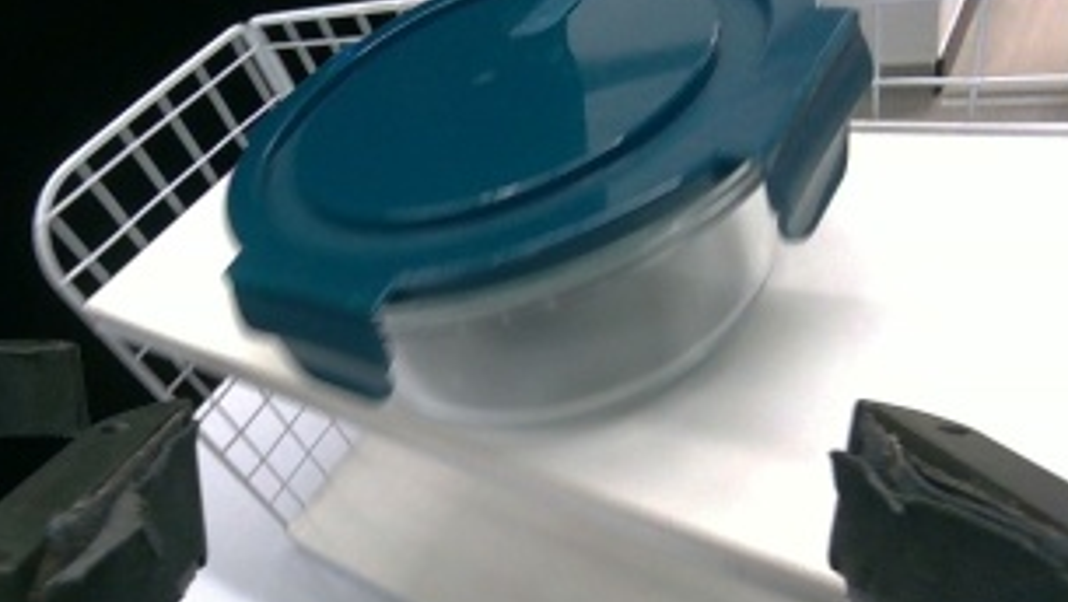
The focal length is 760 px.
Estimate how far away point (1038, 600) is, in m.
0.066
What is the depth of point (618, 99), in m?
0.164
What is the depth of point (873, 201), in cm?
21.5
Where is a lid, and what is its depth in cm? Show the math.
Pixel: (548, 110)
Edge pixels: (237, 260), (855, 25)
Apparent span = √((855 - 237)² + (260 - 25)²) = 661 px
True span ≈ 14.3 cm
Depth = focal length × true span / apparent span = 760 × 14.3 / 661 = 16.4 cm
